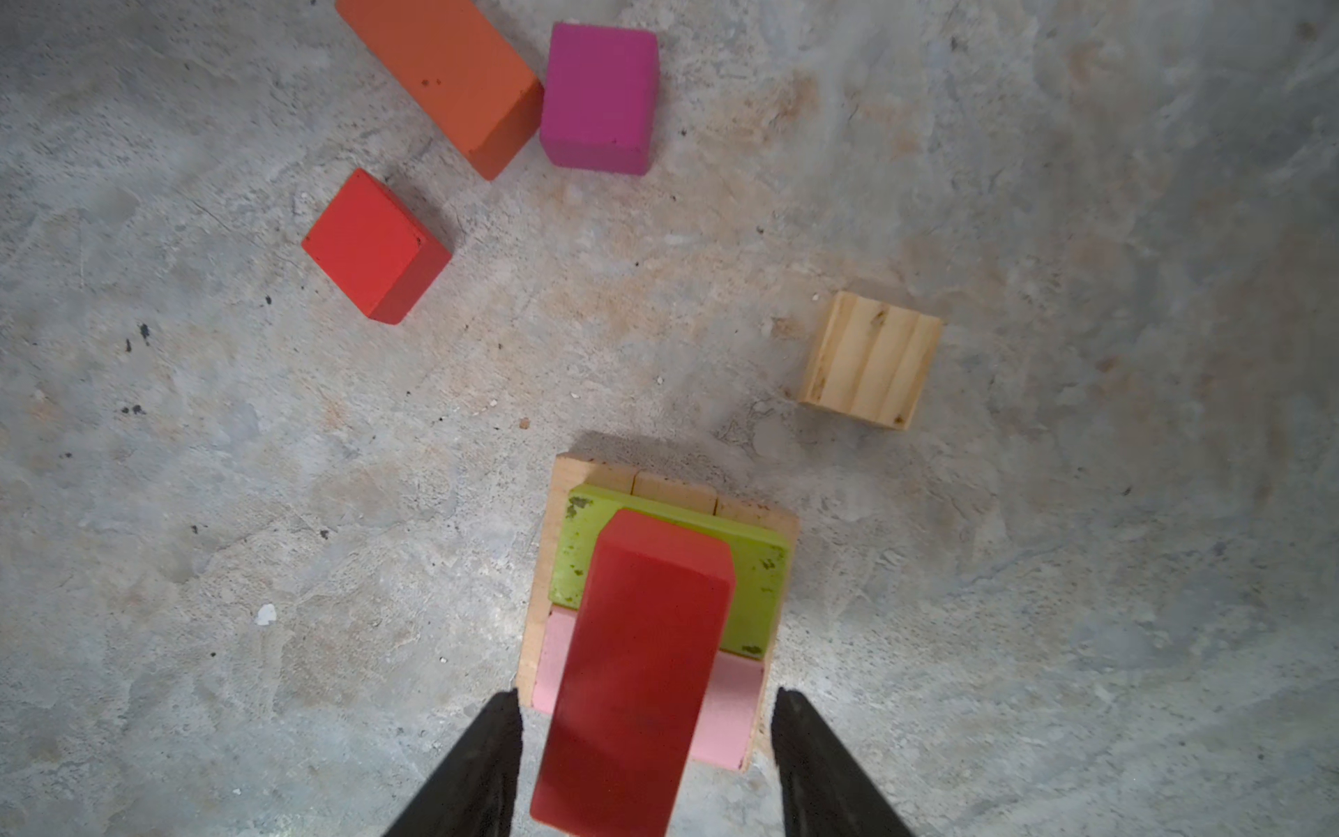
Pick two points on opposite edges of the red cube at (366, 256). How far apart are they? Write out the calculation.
Actual size ≈ 3.1 cm
Opposite edges: (338, 285), (411, 213)
Size in the image = √((411 − 338)² + (285 − 213)²) = 103 px
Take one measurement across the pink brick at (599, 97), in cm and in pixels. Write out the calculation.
Actual size ≈ 3.2 cm
Opposite edges: (545, 92), (655, 104)
Size in the image = √((655 − 545)² + (104 − 92)²) = 111 px
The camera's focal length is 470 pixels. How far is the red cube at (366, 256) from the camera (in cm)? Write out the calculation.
Depth = focal length × actual size / size in the image = 470 × 3.1 / 103 = 14.1 cm
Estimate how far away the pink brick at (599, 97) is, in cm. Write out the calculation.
Depth = focal length × actual size / size in the image = 470 × 3.2 / 111 = 13.5 cm
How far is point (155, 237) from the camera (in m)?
0.17
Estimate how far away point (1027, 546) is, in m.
0.14
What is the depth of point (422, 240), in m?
0.14
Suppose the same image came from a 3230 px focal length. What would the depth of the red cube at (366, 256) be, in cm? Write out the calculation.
Depth = focal length × actual size / size in the image = 3230 × 3.1 / 103 = 97.2 cm
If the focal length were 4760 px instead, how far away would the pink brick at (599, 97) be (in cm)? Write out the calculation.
Depth = focal length × actual size / size in the image = 4760 × 3.2 / 111 = 137.2 cm
